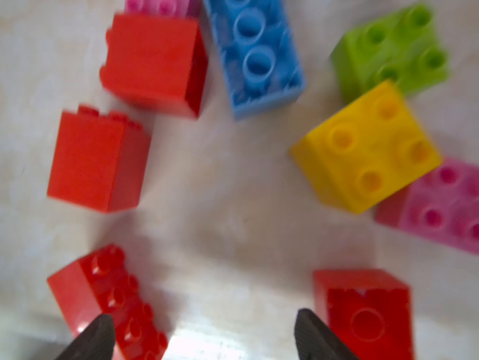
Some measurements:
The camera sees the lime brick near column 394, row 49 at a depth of 9.8 cm.
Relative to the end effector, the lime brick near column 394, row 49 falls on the right.
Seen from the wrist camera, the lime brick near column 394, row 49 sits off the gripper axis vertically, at 9.1 cm up.
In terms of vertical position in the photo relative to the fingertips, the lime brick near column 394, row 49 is further up.
